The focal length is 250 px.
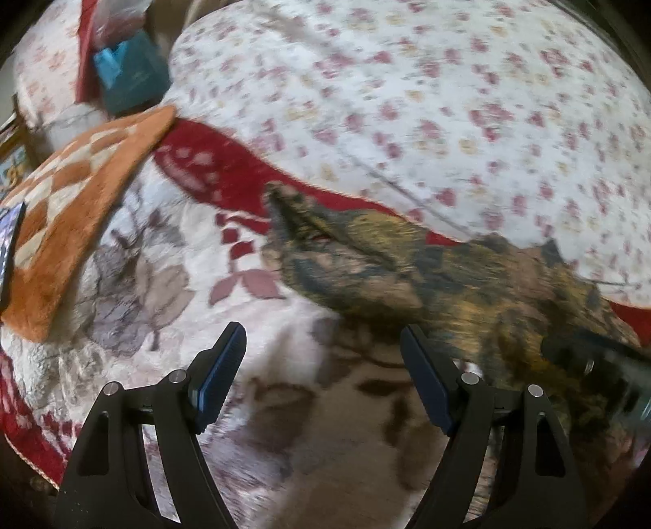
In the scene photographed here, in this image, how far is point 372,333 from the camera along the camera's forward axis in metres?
0.187

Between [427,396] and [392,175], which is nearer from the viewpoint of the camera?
[427,396]

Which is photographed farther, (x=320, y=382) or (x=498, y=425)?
(x=320, y=382)

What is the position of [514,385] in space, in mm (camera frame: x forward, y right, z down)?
(136, 150, 92)

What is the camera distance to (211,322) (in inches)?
7.77

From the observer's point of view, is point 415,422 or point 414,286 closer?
point 415,422

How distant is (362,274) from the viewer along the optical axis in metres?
0.212

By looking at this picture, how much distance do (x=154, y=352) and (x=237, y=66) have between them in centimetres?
47.3

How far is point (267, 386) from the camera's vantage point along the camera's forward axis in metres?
0.145

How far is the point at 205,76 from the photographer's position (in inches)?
14.28

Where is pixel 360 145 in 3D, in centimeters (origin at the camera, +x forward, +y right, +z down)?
(31.6, 5.3, -16.8)

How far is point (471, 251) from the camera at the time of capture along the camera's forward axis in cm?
25.0

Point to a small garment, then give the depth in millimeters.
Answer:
(427, 268), 243 millimeters

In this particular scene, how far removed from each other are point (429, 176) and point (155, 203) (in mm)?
342

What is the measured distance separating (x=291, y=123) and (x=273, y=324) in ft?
0.976

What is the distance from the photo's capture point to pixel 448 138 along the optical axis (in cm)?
27.8

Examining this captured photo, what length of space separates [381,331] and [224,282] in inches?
6.14

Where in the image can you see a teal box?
(130, 77)

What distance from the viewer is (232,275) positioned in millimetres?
244
